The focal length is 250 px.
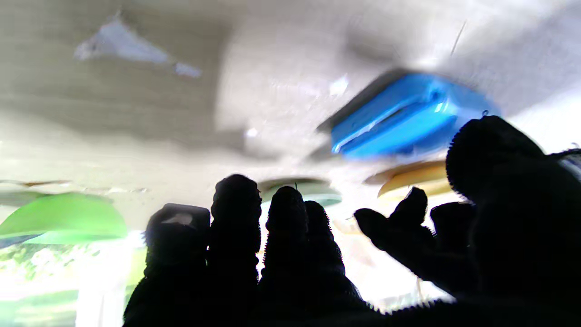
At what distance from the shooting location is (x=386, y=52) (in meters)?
0.09

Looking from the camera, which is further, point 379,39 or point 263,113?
point 263,113

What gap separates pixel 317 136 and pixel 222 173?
94 mm

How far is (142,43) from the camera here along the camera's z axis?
79 mm

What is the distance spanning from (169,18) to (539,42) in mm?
135

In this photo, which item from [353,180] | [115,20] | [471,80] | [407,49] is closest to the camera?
[115,20]

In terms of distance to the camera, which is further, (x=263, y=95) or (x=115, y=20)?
(x=263, y=95)

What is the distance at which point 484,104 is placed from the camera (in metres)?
0.12

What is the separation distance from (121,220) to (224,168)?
137mm

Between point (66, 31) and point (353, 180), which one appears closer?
point (66, 31)

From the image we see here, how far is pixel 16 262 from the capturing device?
475 millimetres

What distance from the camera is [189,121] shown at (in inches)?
4.99

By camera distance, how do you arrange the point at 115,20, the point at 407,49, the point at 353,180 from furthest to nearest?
the point at 353,180
the point at 407,49
the point at 115,20

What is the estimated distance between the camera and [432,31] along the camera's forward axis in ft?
0.28

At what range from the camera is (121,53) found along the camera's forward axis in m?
0.08

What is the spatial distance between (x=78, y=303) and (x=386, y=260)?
0.71 meters

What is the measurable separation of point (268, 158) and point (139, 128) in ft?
0.29

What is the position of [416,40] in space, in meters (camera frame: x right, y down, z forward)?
(0.048, -0.045, 0.088)

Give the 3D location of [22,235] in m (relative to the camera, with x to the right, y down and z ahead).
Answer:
(-0.202, 0.055, 0.189)

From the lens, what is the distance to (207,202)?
31.0 cm

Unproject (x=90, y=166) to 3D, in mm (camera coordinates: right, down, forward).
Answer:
(-133, 2, 172)

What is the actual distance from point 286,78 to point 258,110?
2.6 cm

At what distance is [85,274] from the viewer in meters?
0.51
